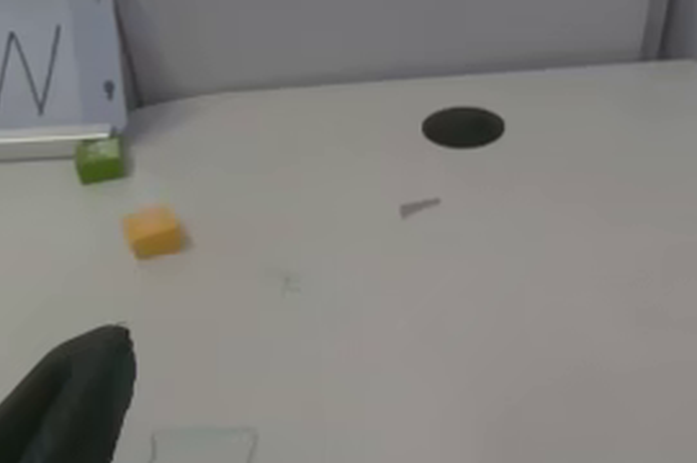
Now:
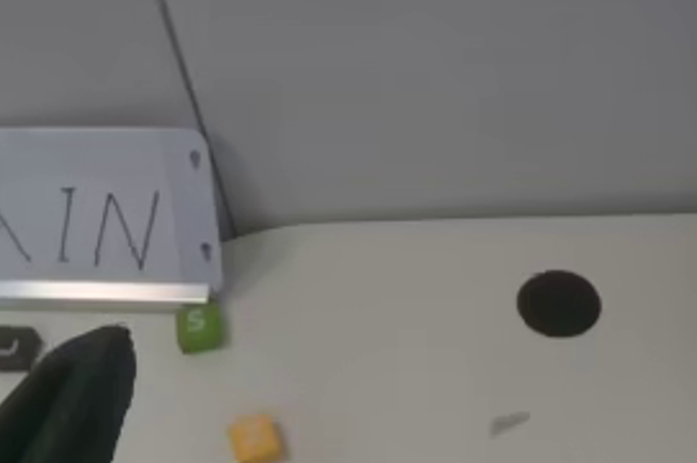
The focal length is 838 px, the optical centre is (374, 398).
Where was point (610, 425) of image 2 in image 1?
[523, 204]
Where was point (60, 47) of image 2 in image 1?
out of view
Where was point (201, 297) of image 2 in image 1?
[103, 133]
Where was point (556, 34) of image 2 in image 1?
out of view
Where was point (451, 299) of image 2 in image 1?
[357, 132]
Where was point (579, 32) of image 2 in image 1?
out of view
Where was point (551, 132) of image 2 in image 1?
out of view
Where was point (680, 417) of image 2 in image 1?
[592, 195]
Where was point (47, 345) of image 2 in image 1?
out of view
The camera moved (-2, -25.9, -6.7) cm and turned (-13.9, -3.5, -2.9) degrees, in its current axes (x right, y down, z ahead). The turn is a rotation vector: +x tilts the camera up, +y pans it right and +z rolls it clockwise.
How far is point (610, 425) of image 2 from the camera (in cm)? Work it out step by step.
Match in image 1: (523, 204)
Lens distortion: small
Without the rotation = (523, 204) rotated by (13.9, 3.5, 2.9) degrees = (609, -22)
Parallax in y = -22 - 425 = -447 px
Pixels from centre = -22 - 398 = -420 px
Depth = (focal length × move down - pixels from centre × move ahead) / parallax = (838 × (-25.9) - (-420) × (-6.7)) / (-447) = (-21704.2 - 2814) / (-447) = -24518.2 / (-447) = 54.9 cm
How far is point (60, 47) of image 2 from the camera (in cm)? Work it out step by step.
Match in image 1: out of view, so can't triangulate
Estimated depth ≈ 51.8 cm
